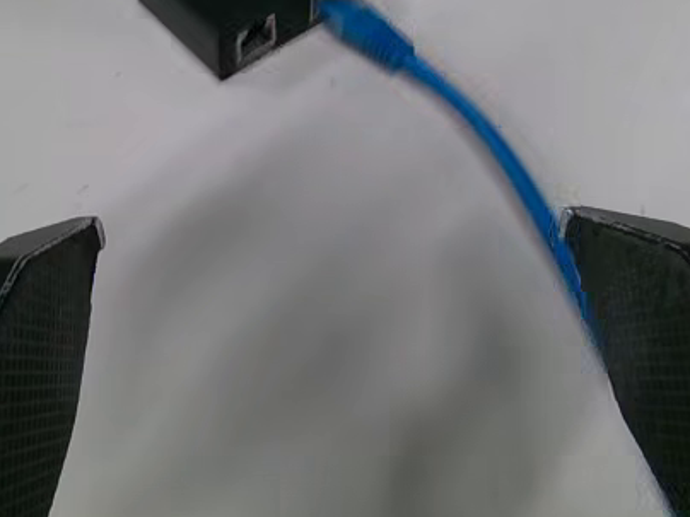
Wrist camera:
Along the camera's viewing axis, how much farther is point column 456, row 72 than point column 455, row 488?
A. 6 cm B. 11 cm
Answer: A. 6 cm
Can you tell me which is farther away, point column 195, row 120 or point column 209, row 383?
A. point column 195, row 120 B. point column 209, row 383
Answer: A. point column 195, row 120
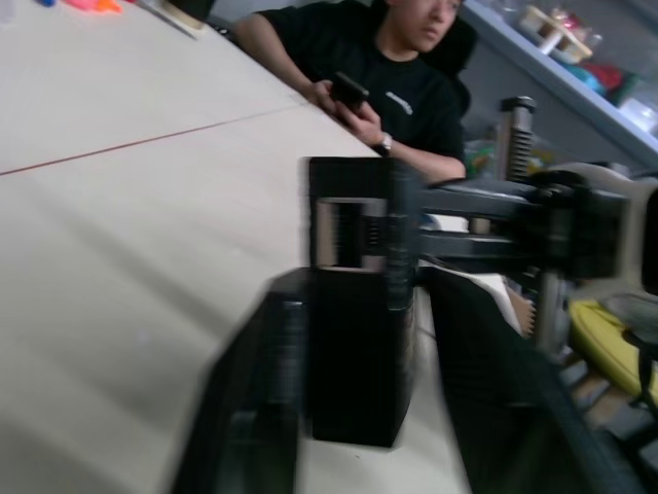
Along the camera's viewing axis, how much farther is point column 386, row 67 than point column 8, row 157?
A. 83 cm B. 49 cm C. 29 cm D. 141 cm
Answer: A. 83 cm
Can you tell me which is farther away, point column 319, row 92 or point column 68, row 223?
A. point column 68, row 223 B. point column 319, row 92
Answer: B. point column 319, row 92
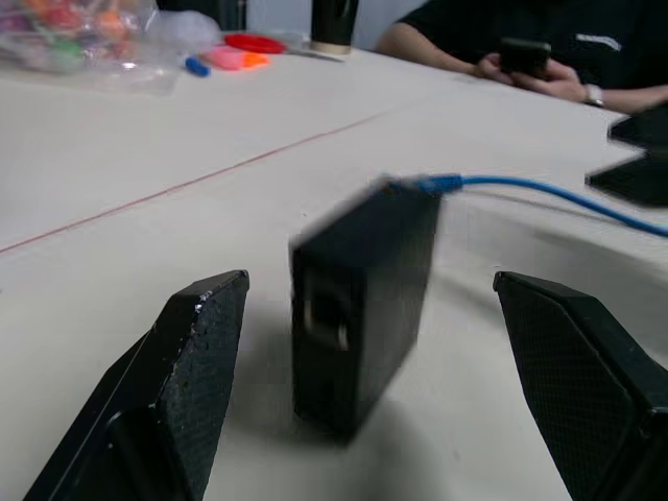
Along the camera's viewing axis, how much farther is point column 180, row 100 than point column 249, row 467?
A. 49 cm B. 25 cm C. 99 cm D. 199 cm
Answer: B. 25 cm
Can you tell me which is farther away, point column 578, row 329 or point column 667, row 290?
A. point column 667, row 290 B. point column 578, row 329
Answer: A. point column 667, row 290
